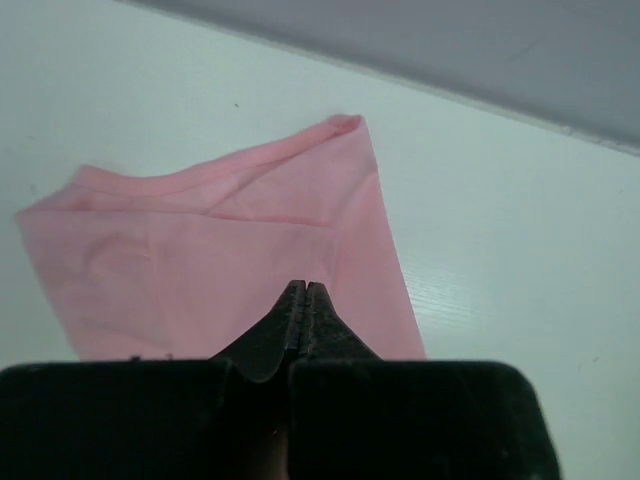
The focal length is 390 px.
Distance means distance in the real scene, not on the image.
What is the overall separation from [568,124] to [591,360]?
214 mm

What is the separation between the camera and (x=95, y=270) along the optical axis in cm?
26.3

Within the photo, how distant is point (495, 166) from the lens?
33.3 cm

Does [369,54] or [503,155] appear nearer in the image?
[369,54]

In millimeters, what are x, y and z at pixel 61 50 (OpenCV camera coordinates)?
(-176, -131, 260)

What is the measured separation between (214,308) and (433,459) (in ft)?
0.871

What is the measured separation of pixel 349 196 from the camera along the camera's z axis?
0.302m

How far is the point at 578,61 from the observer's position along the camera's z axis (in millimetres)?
328

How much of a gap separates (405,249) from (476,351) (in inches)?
4.18

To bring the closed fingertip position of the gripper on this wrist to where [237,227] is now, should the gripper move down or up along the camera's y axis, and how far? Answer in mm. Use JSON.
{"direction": "up", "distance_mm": 29}

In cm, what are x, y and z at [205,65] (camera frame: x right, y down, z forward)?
(-8.5, -13.0, 28.1)

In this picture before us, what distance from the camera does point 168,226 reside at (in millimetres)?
274

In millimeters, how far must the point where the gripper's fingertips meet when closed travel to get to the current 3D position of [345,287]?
152

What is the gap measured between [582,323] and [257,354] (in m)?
0.370

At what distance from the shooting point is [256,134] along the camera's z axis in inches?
11.34

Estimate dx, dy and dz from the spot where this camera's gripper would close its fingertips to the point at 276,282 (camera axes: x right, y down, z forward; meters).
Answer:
(-0.028, 0.011, 0.139)

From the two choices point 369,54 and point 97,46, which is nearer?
point 97,46

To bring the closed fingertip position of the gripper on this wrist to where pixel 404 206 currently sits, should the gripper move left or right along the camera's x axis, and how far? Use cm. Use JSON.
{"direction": "right", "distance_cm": 7.1}

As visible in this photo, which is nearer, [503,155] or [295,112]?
[295,112]

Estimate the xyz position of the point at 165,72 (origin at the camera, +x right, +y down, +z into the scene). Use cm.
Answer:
(-11.1, -12.3, 27.5)

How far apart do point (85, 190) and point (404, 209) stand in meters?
0.232

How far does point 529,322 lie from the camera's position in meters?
0.337

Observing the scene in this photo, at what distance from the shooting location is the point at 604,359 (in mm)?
354

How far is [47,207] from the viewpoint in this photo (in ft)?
0.842

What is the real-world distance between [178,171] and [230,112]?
5.7 cm
